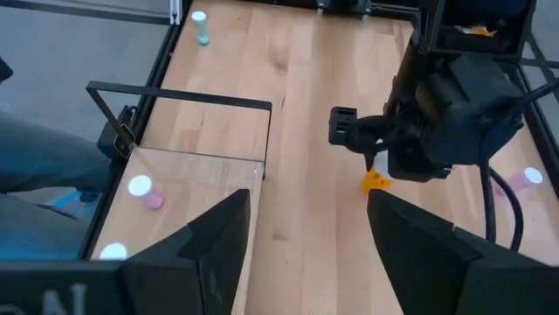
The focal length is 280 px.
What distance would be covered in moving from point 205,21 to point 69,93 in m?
1.34

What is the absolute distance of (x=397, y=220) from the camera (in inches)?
3.30

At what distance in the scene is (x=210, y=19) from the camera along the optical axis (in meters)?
0.64

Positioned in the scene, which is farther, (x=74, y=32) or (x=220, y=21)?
(x=74, y=32)

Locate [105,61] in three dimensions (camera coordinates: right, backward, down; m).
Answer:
(-0.989, -1.601, -0.532)

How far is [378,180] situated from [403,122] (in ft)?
0.49

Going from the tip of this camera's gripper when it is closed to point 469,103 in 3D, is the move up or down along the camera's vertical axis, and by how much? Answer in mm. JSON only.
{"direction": "up", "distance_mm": 56}

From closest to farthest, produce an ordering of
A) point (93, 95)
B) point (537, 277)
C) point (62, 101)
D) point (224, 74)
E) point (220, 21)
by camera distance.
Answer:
point (537, 277) < point (93, 95) < point (224, 74) < point (220, 21) < point (62, 101)

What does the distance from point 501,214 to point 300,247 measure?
337 mm

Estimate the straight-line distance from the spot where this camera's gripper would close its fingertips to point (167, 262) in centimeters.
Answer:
6.1

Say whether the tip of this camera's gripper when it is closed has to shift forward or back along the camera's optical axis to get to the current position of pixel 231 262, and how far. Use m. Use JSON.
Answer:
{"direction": "back", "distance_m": 0.021}

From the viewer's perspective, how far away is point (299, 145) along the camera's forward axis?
0.50 m

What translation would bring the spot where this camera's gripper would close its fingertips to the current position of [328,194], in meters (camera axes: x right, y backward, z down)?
(0.069, -0.348, 0.044)

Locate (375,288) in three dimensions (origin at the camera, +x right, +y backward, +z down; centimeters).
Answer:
(13.4, -39.6, 18.6)

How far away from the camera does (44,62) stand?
1570mm

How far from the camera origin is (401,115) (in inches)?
11.72

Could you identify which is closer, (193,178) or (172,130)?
(193,178)

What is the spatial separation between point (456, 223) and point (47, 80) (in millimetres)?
1931

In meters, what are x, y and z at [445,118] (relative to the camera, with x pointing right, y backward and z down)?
(0.124, -0.212, -0.028)

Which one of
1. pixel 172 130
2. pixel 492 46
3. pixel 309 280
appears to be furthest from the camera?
pixel 172 130

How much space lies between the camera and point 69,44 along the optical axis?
5.411ft

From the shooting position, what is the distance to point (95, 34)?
66.84 inches

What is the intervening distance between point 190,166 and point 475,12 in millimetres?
366

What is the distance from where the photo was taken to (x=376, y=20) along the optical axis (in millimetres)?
669

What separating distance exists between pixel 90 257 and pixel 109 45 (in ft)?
5.60

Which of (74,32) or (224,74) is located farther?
(74,32)

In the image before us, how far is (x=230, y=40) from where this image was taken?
607 millimetres
